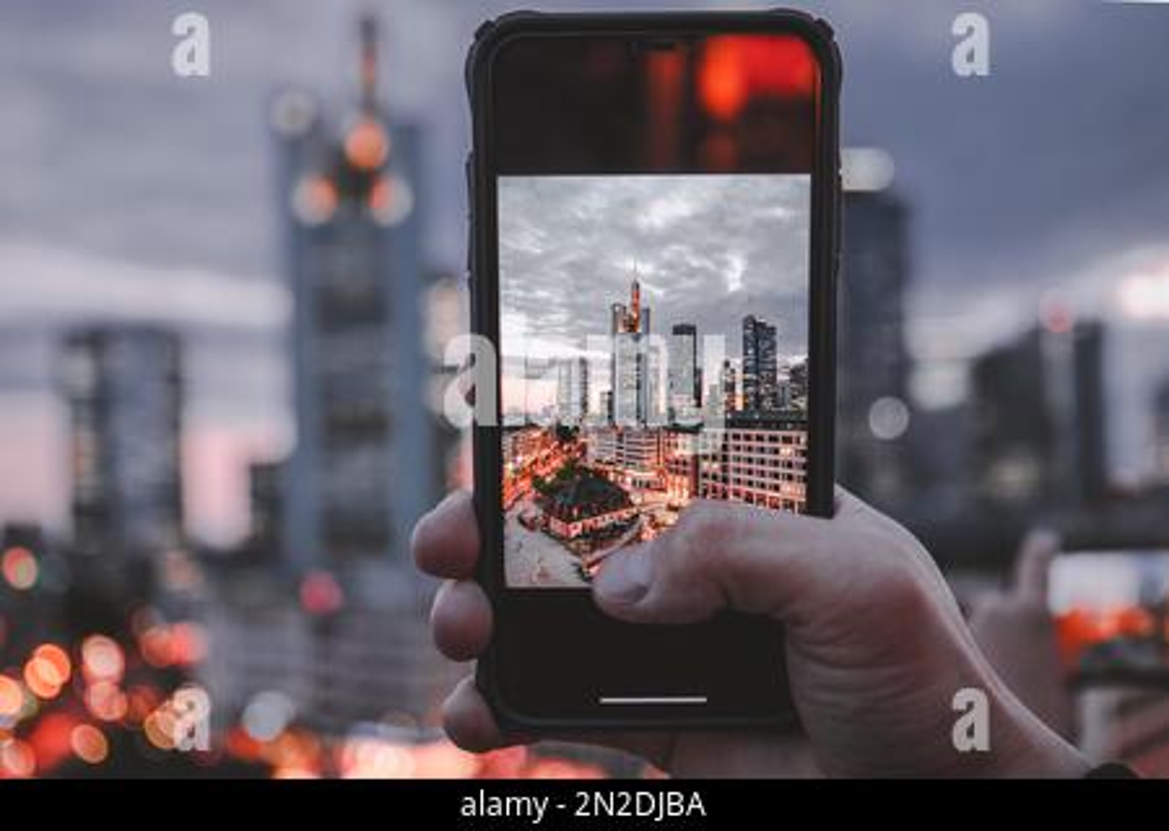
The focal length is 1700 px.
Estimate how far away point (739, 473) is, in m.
0.369
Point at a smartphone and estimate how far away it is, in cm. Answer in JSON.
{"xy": [645, 338], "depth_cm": 36.5}
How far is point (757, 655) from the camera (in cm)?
38.3
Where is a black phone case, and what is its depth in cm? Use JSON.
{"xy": [492, 294], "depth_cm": 37.1}
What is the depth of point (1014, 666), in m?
0.530
